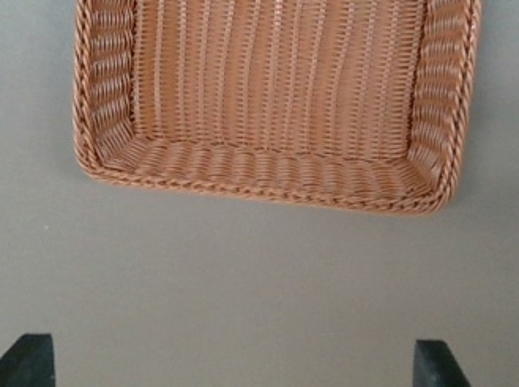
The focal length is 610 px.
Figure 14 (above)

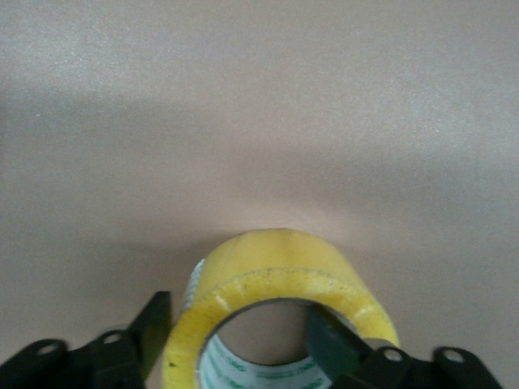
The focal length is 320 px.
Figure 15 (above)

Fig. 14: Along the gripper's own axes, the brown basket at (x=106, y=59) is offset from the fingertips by 14.4 centimeters left, 10.4 centimeters up and 41.0 centimeters forward.
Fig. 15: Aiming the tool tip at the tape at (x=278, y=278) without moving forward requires 1.7 centimeters right and 3.4 centimeters up.
